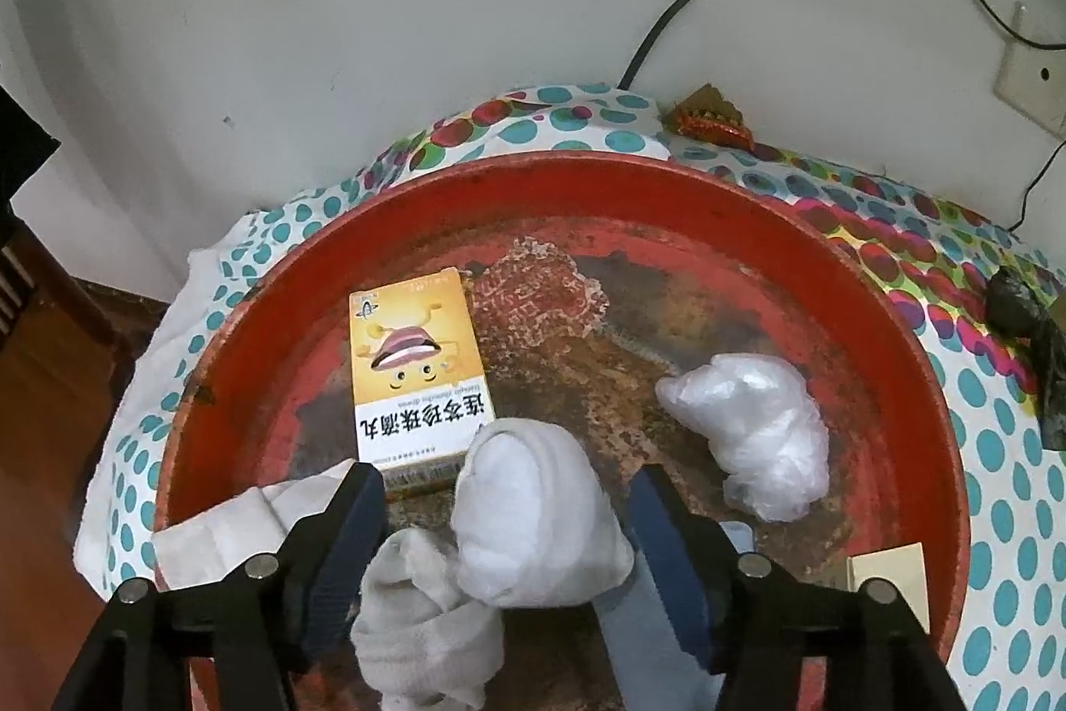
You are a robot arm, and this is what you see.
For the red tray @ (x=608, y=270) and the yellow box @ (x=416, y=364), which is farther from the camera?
The red tray.
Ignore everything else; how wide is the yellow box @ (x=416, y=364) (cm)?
Something like 5.0 centimetres.
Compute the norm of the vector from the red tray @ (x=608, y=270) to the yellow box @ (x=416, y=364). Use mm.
I get 113 millimetres.
